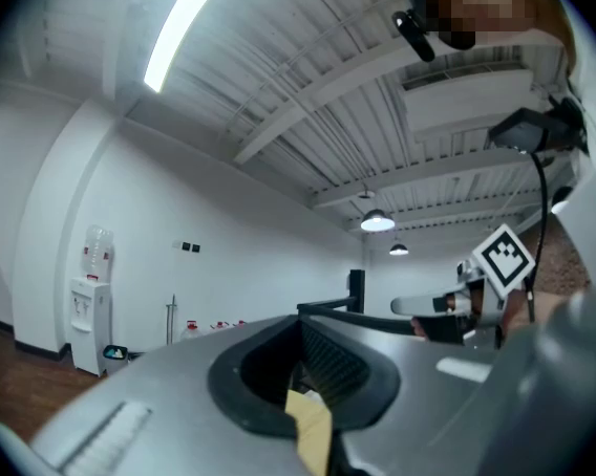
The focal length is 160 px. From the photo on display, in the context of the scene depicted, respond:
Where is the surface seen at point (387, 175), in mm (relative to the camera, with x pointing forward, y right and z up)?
(2368, 1501, 1051)

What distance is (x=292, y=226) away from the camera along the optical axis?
2.92 meters

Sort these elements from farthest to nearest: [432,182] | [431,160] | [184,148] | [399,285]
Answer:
1. [399,285]
2. [432,182]
3. [431,160]
4. [184,148]

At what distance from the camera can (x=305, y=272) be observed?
3077mm

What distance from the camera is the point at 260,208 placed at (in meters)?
2.42

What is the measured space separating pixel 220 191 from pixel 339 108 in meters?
1.77

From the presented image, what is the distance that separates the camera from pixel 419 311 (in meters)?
0.14

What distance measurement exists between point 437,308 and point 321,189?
10.649ft

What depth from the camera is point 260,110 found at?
1.53m

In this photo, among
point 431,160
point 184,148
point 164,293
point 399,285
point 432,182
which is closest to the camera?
point 164,293

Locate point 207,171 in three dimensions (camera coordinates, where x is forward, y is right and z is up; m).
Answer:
(1.800, -1.168, 0.870)

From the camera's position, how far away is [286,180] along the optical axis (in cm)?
282.8

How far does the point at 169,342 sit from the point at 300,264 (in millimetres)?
2349

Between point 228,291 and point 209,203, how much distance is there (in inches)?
45.43

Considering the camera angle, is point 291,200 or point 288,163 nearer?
point 288,163

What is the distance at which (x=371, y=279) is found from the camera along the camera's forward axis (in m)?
5.50

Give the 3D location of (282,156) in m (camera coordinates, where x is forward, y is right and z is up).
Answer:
(2.319, -0.234, 1.274)

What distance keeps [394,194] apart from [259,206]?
109.72 inches

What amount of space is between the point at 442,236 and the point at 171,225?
22.389ft

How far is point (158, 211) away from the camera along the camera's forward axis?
4.457 feet

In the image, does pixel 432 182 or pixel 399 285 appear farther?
pixel 399 285

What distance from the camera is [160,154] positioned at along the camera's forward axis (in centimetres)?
133.7

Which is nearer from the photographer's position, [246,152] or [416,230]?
[246,152]
